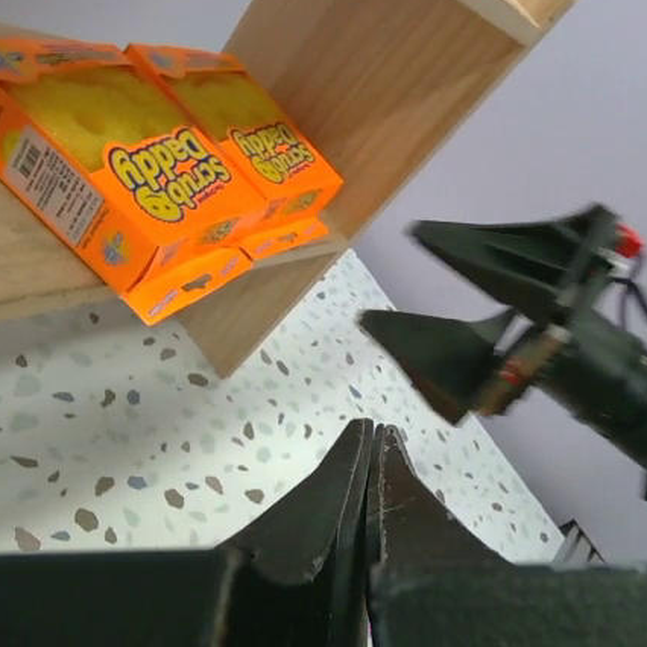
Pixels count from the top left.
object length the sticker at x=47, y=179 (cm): 5.0
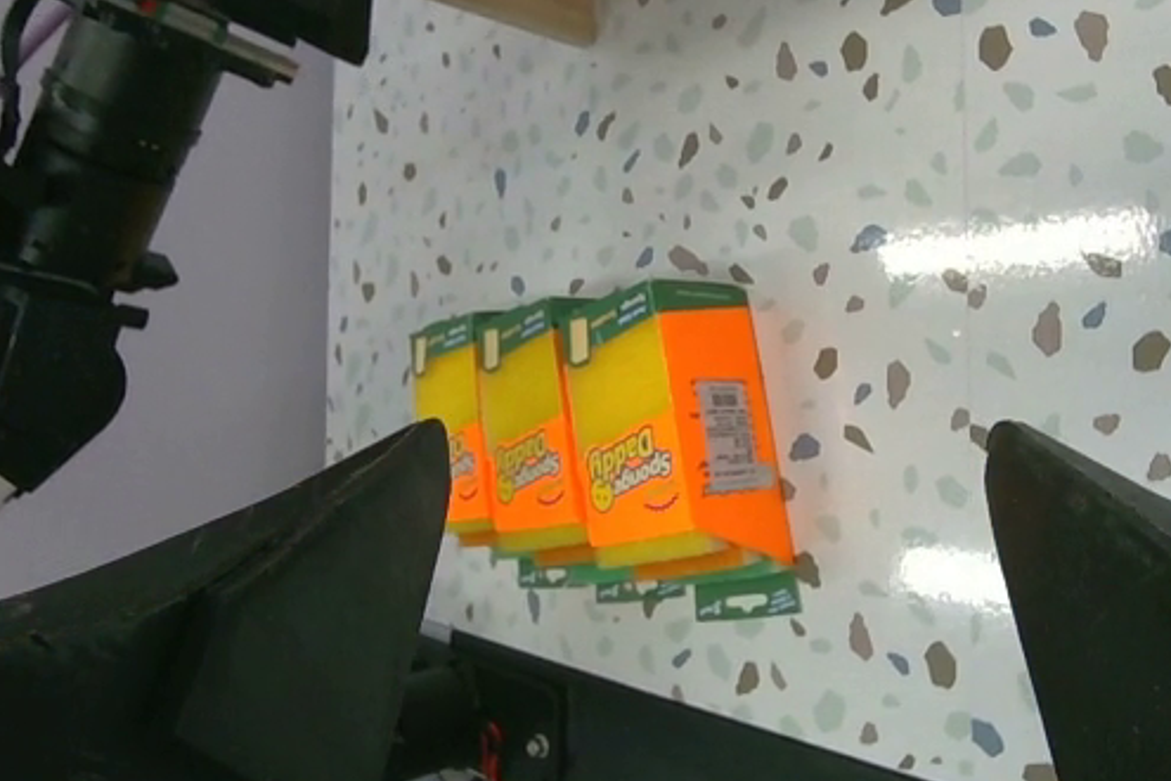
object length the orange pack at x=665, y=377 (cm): 13.7
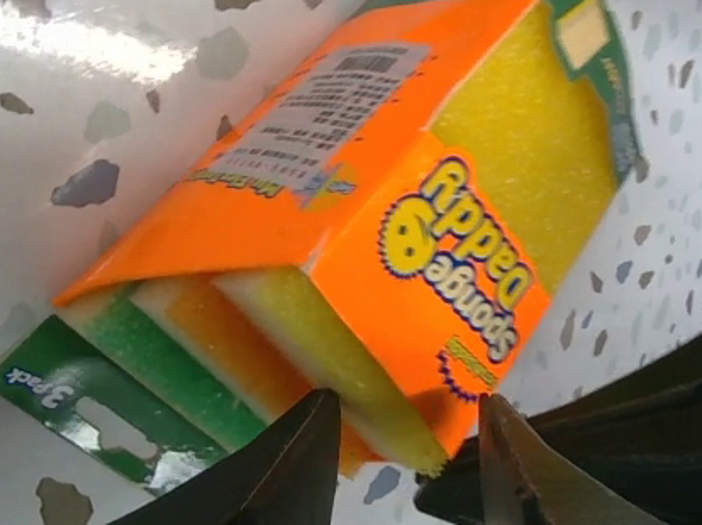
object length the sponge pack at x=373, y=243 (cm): 14.4
